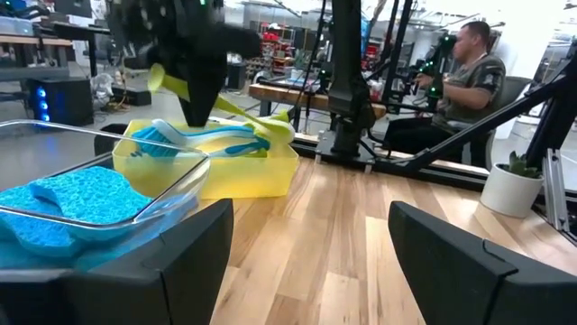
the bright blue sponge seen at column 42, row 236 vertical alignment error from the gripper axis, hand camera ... down by 8 cm
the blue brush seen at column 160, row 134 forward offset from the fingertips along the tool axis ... 28 cm
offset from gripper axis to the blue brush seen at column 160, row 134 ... left by 18 cm / down by 4 cm
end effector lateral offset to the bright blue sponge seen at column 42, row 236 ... left by 22 cm
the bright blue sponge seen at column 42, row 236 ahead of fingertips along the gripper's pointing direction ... 11 cm
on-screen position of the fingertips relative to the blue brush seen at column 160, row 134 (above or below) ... below
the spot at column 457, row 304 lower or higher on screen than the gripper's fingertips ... lower
